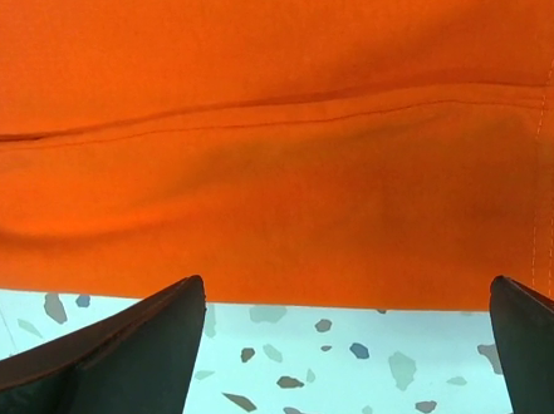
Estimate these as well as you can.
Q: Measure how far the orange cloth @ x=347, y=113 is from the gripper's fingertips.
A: 6.8 centimeters.
